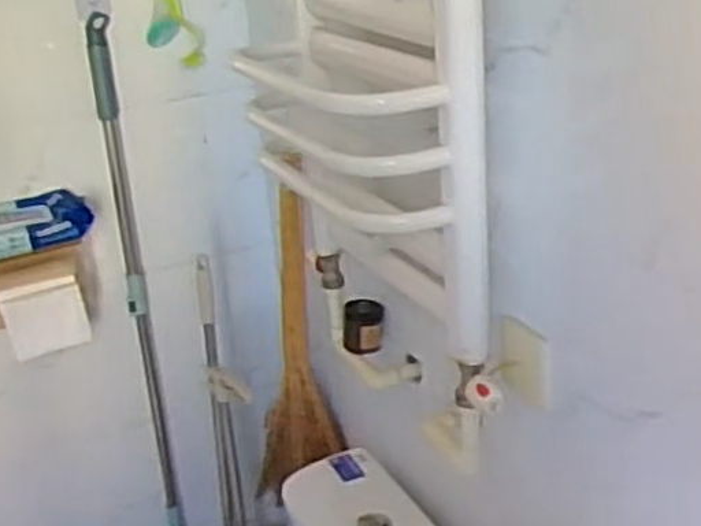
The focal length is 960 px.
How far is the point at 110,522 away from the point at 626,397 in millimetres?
1229

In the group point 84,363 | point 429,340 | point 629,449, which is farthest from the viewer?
point 84,363

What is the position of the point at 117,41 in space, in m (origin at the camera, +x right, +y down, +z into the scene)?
(-0.383, -0.363, 1.580)

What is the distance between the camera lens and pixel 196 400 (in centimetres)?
187.9

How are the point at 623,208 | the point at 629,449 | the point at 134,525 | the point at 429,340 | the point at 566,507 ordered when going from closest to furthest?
the point at 623,208, the point at 629,449, the point at 566,507, the point at 429,340, the point at 134,525

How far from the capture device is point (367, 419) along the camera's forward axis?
1632 millimetres

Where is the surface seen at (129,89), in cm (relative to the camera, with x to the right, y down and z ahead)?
(-36.9, -28.9, 160.4)

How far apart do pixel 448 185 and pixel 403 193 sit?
0.292 m

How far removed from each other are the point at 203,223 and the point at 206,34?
1.133ft

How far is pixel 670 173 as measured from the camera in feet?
2.594

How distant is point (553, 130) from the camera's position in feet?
3.192

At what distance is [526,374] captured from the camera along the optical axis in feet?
3.621

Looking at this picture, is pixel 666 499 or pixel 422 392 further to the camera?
pixel 422 392

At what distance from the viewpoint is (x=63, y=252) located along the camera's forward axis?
157.9cm

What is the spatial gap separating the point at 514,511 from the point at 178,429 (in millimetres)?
835

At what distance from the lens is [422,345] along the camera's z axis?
4.531ft

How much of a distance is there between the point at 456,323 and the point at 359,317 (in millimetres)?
386

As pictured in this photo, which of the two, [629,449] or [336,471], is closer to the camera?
[629,449]

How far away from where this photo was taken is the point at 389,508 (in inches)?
55.57

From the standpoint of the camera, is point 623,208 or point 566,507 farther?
point 566,507

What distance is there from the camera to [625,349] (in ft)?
3.003

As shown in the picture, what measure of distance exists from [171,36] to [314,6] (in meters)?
0.441

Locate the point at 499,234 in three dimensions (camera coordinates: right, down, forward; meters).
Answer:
(0.161, -0.030, 1.046)
